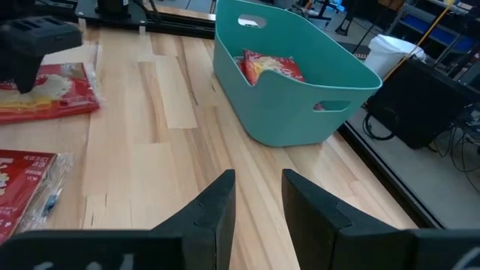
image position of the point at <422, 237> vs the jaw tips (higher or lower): lower
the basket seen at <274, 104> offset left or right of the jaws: 3.3 centimeters to the right
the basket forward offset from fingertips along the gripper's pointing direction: 19.7 centimeters
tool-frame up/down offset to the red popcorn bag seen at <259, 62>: 2.9 centimeters up
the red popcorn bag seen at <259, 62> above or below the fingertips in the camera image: above
